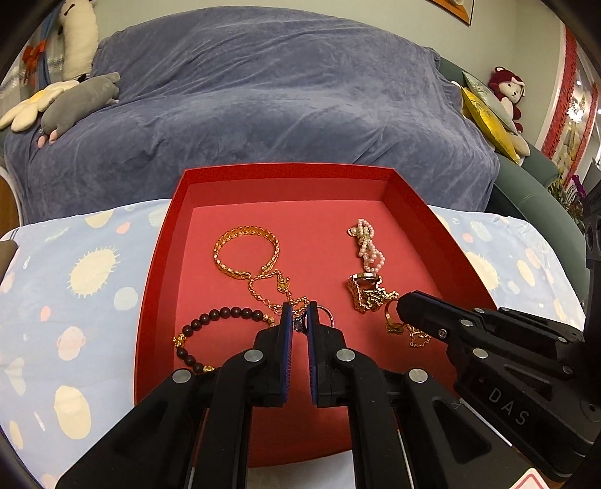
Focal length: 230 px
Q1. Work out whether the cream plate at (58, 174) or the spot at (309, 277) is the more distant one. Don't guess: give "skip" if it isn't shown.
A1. skip

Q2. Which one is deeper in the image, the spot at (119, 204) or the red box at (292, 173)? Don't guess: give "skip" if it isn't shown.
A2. The spot at (119, 204).

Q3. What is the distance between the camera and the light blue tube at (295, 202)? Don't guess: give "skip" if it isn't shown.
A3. skip

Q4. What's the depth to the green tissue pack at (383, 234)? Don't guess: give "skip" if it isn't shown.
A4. skip

